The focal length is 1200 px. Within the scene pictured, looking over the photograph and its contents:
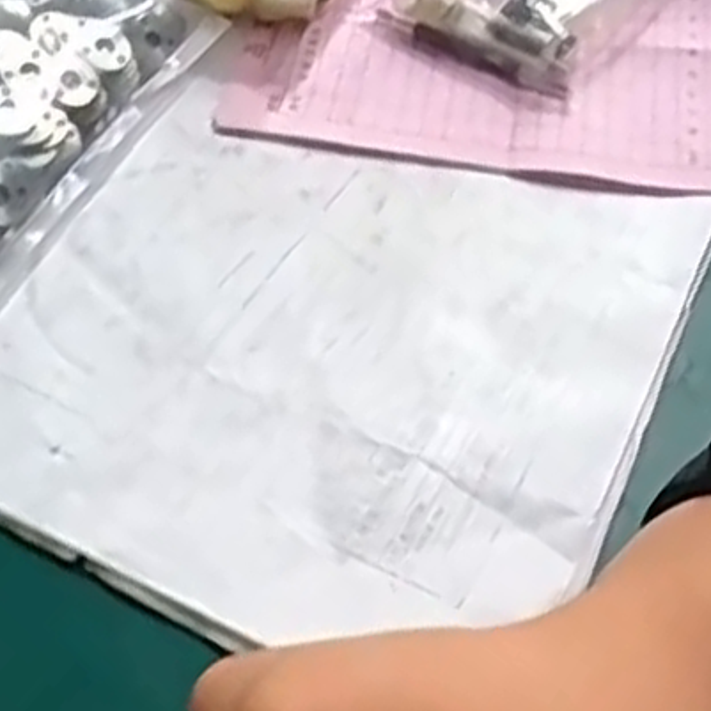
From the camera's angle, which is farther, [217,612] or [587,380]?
[587,380]

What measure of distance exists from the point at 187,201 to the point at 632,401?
0.14 metres

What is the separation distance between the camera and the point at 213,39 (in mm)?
395

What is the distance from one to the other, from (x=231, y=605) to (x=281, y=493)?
31 millimetres

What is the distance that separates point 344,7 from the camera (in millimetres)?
411

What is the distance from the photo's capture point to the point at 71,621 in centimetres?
28.9

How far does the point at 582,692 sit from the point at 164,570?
0.397 ft

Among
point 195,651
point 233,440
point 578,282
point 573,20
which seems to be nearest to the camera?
point 195,651

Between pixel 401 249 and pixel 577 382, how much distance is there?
66 mm

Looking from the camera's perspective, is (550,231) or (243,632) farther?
(550,231)

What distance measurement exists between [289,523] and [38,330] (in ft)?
0.29

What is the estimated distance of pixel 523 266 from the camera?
0.35m

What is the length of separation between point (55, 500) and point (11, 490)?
0.037 ft

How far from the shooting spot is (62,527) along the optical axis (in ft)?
0.97

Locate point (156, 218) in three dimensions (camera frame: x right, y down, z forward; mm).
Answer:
(-59, -41, 355)

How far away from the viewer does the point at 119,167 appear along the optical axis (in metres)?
0.36

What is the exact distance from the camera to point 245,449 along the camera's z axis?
12.27 inches

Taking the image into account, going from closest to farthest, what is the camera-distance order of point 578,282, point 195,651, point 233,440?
point 195,651 → point 233,440 → point 578,282

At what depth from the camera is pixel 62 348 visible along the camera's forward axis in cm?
32.8

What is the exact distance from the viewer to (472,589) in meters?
0.29

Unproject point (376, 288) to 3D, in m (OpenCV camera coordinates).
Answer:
(0.006, -0.020, 0.345)

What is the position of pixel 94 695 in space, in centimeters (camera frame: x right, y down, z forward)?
(-5.9, 7.6, 27.9)

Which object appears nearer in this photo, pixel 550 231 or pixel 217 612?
pixel 217 612
